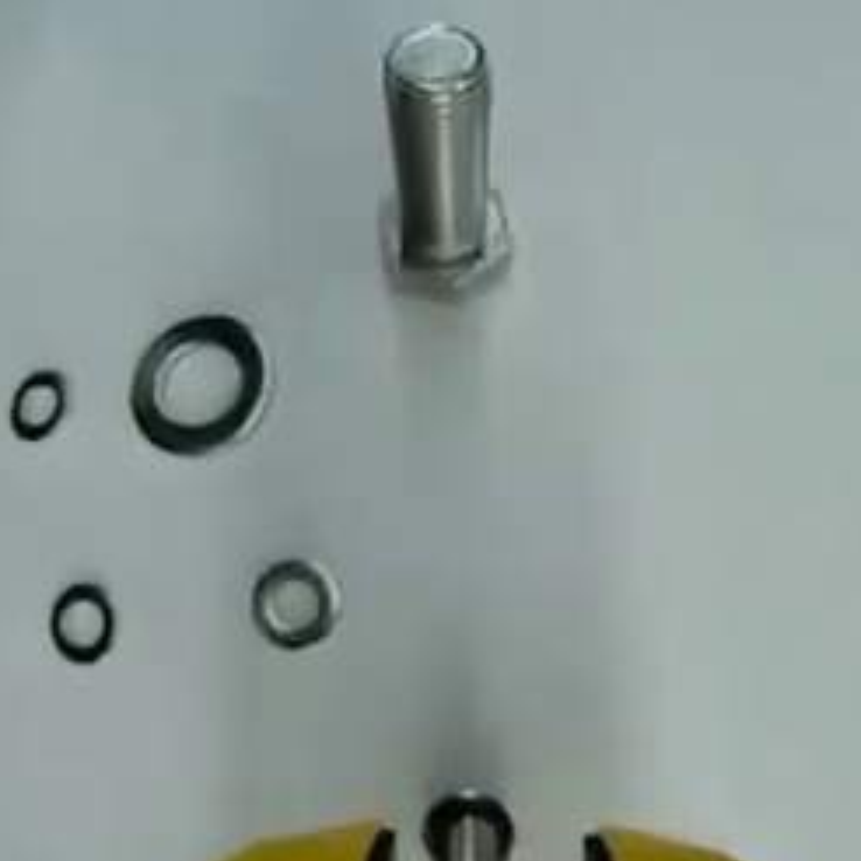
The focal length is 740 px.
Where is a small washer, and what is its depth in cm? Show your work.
Location: (295, 575)
Endpoints: (295, 561), (295, 649)
Apparent size = 649 − 561 = 88 px
True size ≈ 1.9 cm
Depth = focal length × true size / apparent size = 740 × 1.9 / 88 = 16.0 cm
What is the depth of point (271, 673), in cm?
15.8
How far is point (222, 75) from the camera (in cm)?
19.3
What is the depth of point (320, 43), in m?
0.195
